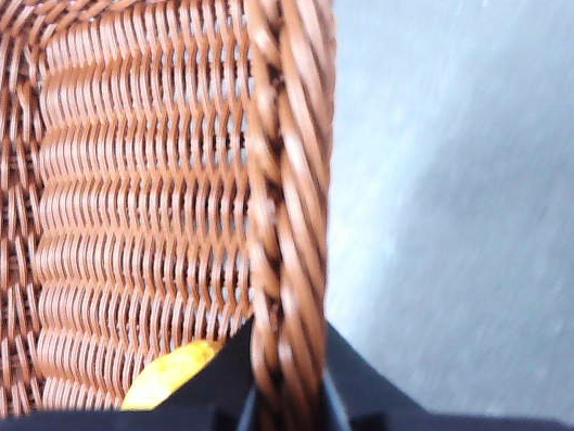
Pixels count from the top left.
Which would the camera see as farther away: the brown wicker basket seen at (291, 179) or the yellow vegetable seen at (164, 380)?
yellow vegetable

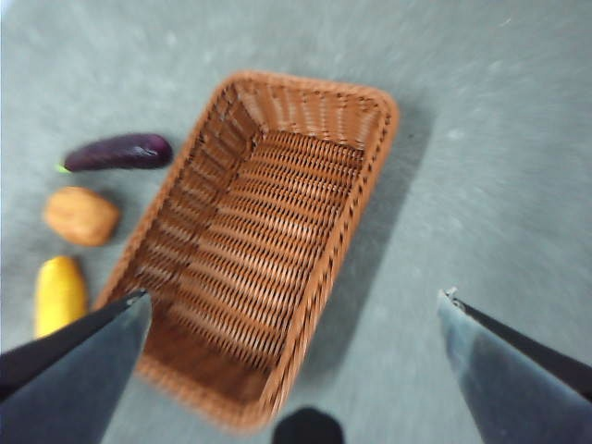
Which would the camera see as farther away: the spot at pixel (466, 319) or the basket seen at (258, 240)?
basket seen at (258, 240)

